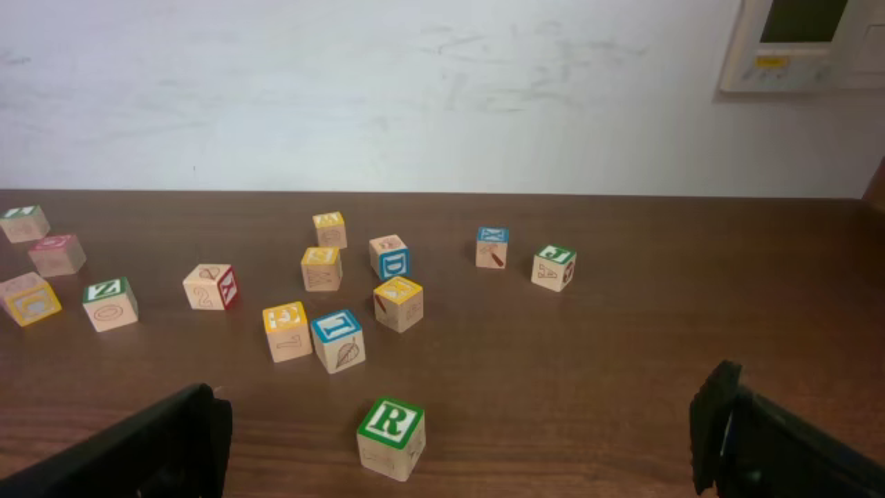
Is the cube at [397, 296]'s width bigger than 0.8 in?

yes

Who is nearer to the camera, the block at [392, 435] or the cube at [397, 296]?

block

